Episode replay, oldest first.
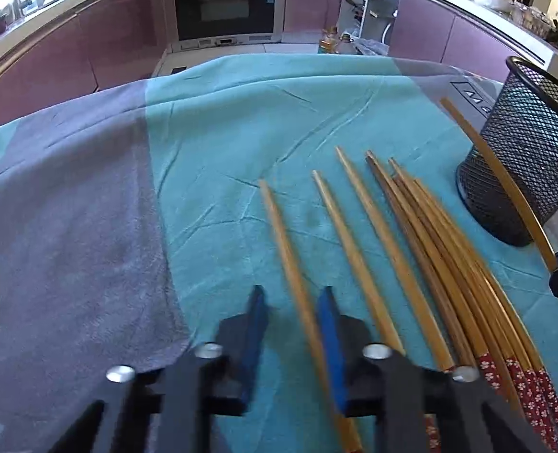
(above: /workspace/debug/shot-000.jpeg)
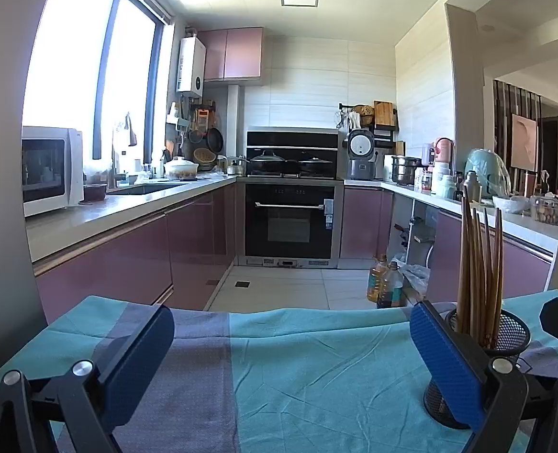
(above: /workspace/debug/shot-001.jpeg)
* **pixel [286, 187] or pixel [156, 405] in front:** pixel [156, 405]
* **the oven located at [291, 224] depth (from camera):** 254.2cm
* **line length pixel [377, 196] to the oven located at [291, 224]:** 78.7cm
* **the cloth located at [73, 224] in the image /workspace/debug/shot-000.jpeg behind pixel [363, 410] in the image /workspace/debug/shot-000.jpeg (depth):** 7.3cm
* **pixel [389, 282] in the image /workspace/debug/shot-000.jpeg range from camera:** 12.5cm
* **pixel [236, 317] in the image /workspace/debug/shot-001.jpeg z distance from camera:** 41.0cm
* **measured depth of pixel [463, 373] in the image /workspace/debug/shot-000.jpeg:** 5.9cm
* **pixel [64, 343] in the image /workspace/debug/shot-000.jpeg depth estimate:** 9.8cm
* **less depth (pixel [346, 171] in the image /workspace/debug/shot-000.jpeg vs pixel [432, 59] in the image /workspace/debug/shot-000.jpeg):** pixel [346, 171] in the image /workspace/debug/shot-000.jpeg
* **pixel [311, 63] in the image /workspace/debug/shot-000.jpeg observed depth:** 24.2cm
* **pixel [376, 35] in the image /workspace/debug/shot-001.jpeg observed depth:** 238.9cm
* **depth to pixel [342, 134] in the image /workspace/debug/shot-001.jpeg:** 279.4cm
